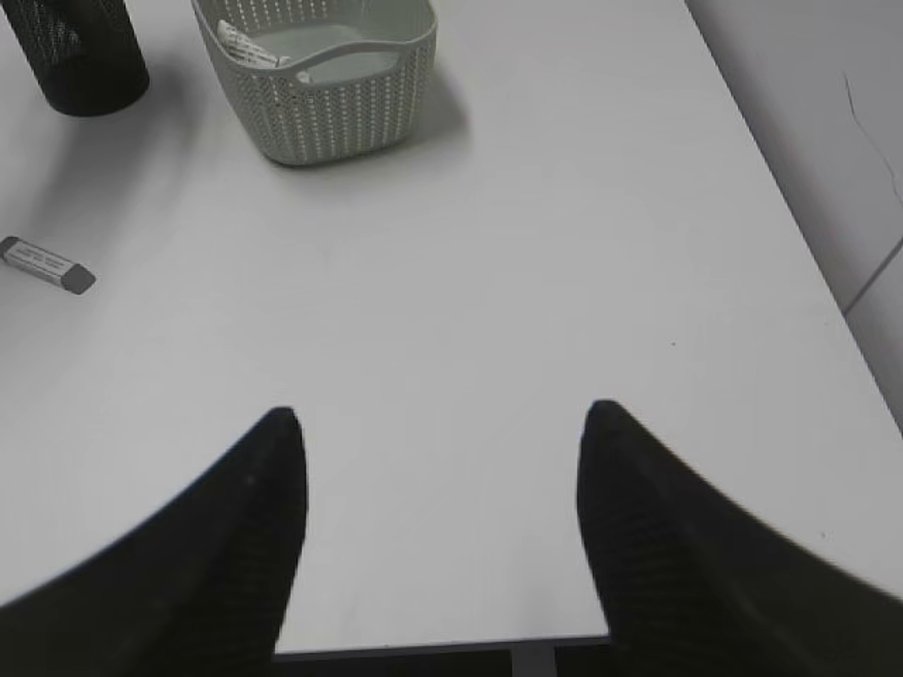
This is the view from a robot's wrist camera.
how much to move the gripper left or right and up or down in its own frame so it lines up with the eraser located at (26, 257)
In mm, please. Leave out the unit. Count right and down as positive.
[-251, 72]
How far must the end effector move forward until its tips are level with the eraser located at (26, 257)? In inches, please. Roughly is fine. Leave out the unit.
12
